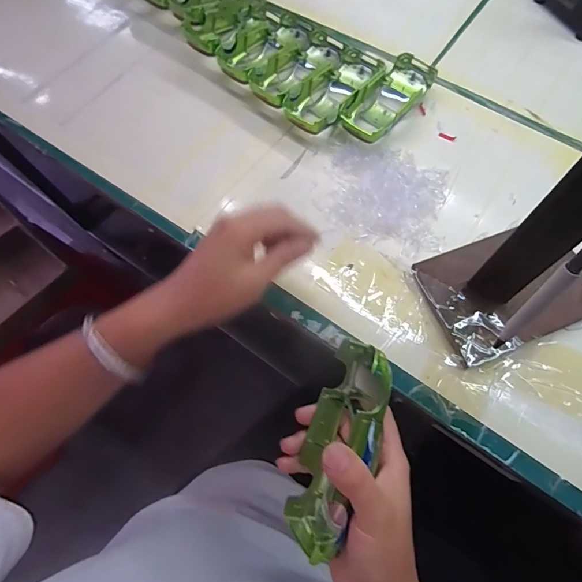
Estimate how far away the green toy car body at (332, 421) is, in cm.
26.3
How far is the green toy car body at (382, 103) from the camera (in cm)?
44.2
